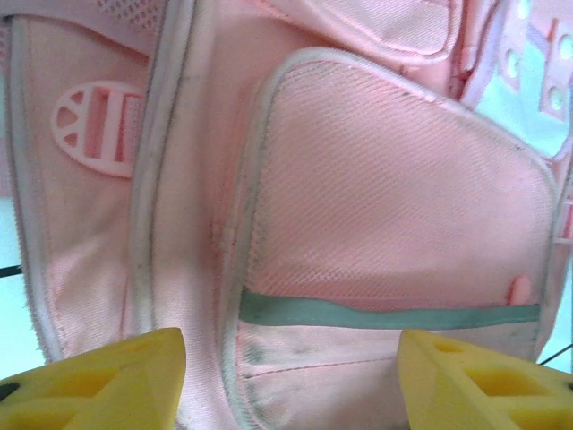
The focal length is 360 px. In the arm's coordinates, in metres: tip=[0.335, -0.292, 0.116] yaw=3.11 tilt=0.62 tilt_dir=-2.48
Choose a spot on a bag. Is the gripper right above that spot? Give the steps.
Bag: at (193, 210)
Where the gripper would land: (253, 317)
Gap right in the image ≈ -0.016 m
Gap up in the image ≈ 0.036 m
Image right, in the arm's axes = (cos(yaw), sin(yaw)) = (cos(3.11), sin(3.11)) = (-1.000, 0.032)
Image up, in the arm's axes = (-sin(yaw), cos(yaw)) = (-0.032, -1.000)
Move = gap right · image right + gap up · image up = -0.016 · (-1.000, 0.032) + 0.036 · (-0.032, -1.000) = (0.015, -0.037) m
Goal = tip + move = (0.335, -0.292) + (0.015, -0.037) = (0.350, -0.329) m
Distance to move = √(0.015² + (-0.037)²) = 0.040 m
Lined up (within 0.02 m)? 0.040 ≥ 0.02, so no
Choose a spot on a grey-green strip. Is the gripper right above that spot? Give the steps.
Grey-green strip: at (260, 309)
Where the gripper would land: (253, 317)
Gap right in the image ≈ 0.002 m
Gap up in the image ≈ 0.002 m
Image right, in the arm's axes = (cos(yaw), sin(yaw)) = (cos(3.11), sin(3.11)) = (-1.000, 0.032)
Image up, in the arm's axes = (-sin(yaw), cos(yaw)) = (-0.032, -1.000)
Move = gap right · image right + gap up · image up = 0.002 · (-1.000, 0.032) + 0.002 · (-0.032, -1.000) = (-0.002, -0.002) m
Goal = tip + move = (0.335, -0.292) + (-0.002, -0.002) = (0.333, -0.294) m
Distance to move = √((-0.002)² + (-0.002)²) = 0.003 m
Lined up (within 0.02 m)? 0.003 < 0.02, so yes
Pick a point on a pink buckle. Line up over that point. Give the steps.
Pink buckle: at (556, 102)
Where the gripper would land: (253, 317)
Gap right in the image ≈ 0.201 m
Gap up in the image ≈ 0.092 m
Image right, in the arm's axes = (cos(yaw), sin(yaw)) = (cos(3.11), sin(3.11)) = (-1.000, 0.032)
Image up, in the arm's axes = (-sin(yaw), cos(yaw)) = (-0.032, -1.000)
Move = gap right · image right + gap up · image up = 0.201 · (-1.000, 0.032) + 0.092 · (-0.032, -1.000) = (-0.204, -0.086) m
Goal = tip + move = (0.335, -0.292) + (-0.204, -0.086) = (0.131, -0.378) m
Distance to move = √((-0.204)² + (-0.086)²) = 0.221 m
Already lined up (within 0.02 m)? 0.221 ≥ 0.02, so no
